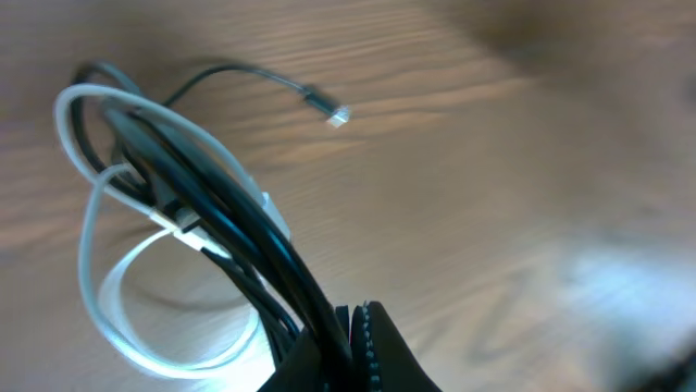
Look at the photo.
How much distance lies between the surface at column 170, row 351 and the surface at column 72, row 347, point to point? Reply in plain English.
Straight-line distance, the surface at column 170, row 351 to the surface at column 72, row 347: 5.7 cm.

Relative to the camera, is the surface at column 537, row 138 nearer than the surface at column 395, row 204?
Nope

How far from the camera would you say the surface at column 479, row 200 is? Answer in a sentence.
In camera coordinates, the surface at column 479, row 200 has a depth of 35.7 cm.

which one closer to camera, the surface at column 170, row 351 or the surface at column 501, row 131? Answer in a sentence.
Between the surface at column 170, row 351 and the surface at column 501, row 131, the one closer to the camera is the surface at column 170, row 351.

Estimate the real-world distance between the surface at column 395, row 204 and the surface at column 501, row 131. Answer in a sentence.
The straight-line distance between the surface at column 395, row 204 and the surface at column 501, row 131 is 15.7 cm.

